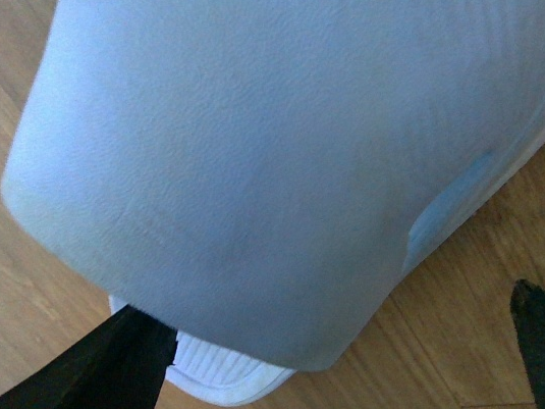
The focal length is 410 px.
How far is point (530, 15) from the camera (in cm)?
6.1
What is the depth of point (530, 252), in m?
0.10
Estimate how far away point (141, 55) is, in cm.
6.0
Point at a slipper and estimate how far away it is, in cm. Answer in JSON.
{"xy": [286, 138], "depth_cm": 6.0}
